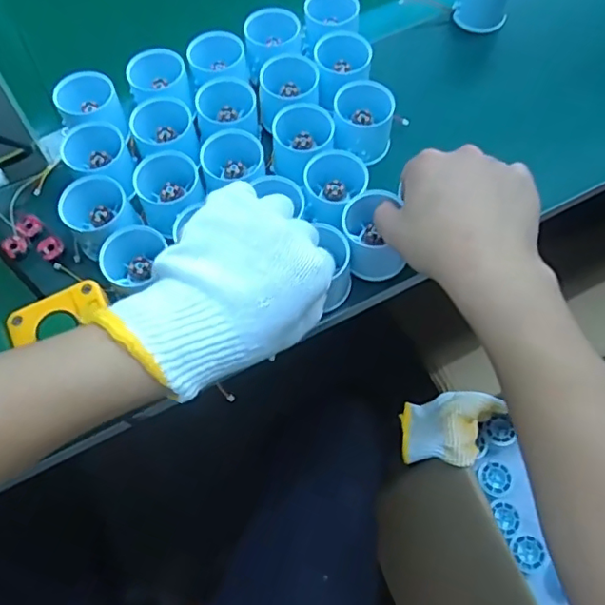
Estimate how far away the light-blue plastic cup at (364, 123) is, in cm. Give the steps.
Edges: (367, 80), (367, 165)
Physical size ≈ 7.6 cm
Size in pixels = 165 - 80 = 85 px
Focal length ≈ 570 px
Depth = focal length · physical size / size in pixels = 570 · 7.6 / 85 = 51.0 cm
